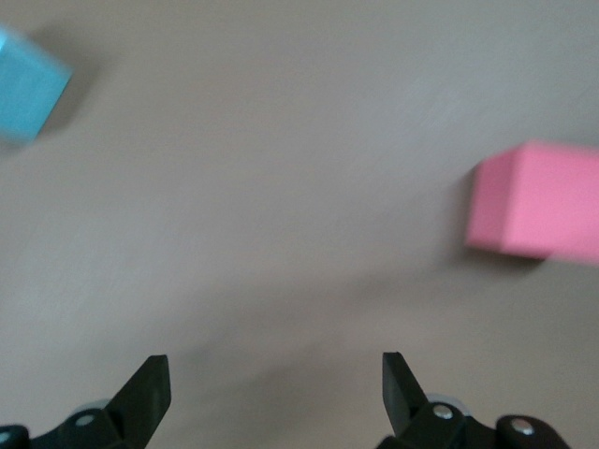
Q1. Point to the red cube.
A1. 533,200

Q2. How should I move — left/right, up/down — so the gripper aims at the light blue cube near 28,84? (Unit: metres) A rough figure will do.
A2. 0.19 m left and 0.15 m up

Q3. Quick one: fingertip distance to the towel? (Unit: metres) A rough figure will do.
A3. Towel not found

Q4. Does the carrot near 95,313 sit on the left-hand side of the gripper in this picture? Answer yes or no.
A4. No carrot in view

